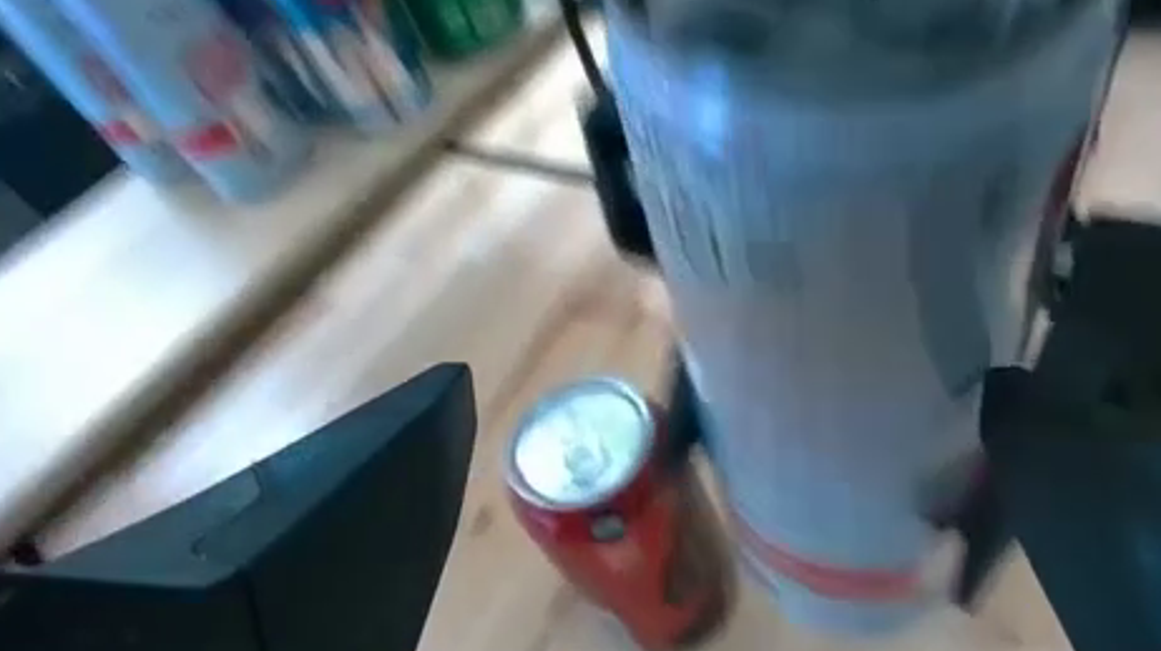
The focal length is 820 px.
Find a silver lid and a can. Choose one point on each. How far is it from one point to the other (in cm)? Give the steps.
Silver lid: at (584, 436), depth: about 28.2 cm
Can: at (611, 503), depth: about 26.4 cm
Offset in the image plane: about 2.1 cm
Depth offset = 28.2 - 26.4 = 1.8 cm
Distance = sqrt(offset in the image plane^2 + depth offset^2) = sqrt(2.1^2 + 1.8^2) = 2.8 cm
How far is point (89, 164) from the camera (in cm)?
216.1
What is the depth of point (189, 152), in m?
0.401
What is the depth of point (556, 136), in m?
0.654
